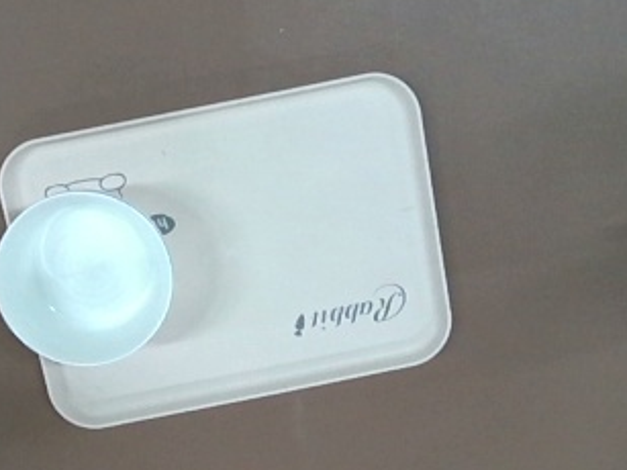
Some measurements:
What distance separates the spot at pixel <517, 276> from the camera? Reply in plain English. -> Along the camera's viewing axis, the spot at pixel <517, 276> is 24.4 in out.
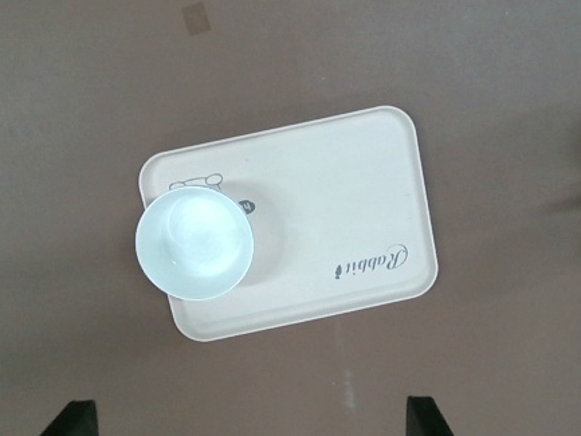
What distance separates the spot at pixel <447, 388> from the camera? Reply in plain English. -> Along the camera's viewing axis, the spot at pixel <447, 388> is 24.7 in out.
